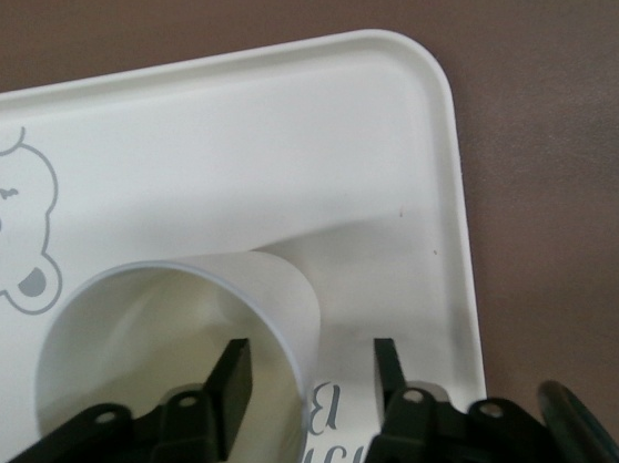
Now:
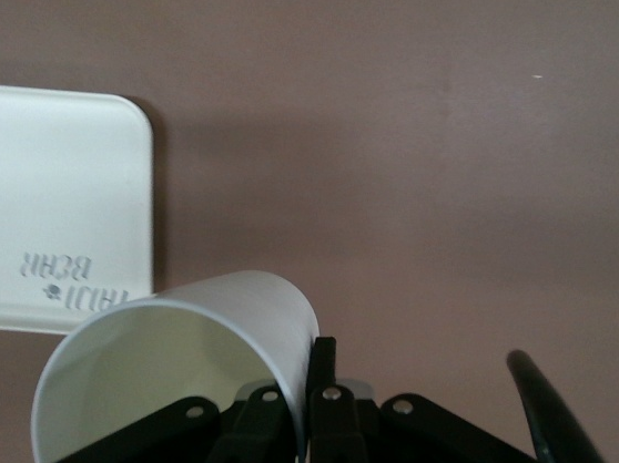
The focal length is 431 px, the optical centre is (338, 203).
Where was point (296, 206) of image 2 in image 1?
out of view
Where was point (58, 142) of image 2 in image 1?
[254, 161]
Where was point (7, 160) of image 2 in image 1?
[163, 216]
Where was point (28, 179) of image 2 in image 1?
[204, 247]
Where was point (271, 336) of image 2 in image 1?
moved
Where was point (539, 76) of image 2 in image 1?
out of view
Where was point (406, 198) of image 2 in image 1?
out of view
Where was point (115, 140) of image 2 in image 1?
[367, 132]
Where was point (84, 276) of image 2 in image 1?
[332, 424]
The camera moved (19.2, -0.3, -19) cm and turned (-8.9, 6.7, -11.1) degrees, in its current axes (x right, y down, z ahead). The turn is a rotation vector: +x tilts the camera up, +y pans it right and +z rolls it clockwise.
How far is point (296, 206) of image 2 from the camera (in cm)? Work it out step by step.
In image 1: out of view, so can't triangulate
Estimated depth ≈ 37.8 cm
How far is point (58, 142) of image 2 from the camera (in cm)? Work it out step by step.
In image 1: (254, 161)
Lens distortion: small
Without the rotation = (254, 161) rotated by (8.9, -6.7, 11.1) degrees = (214, 68)
Shift in x = 214 − 58 = 156 px
Pixels from centre = 214 − 338 = -124 px
Depth = (focal length × move right − pixels from centre × move ahead) / shift = (431 × 19.2 − (-124) × (-19)) / 156 = (8275.2 − 2356) / 156 = 5919.2 / 156 = 37.9 cm
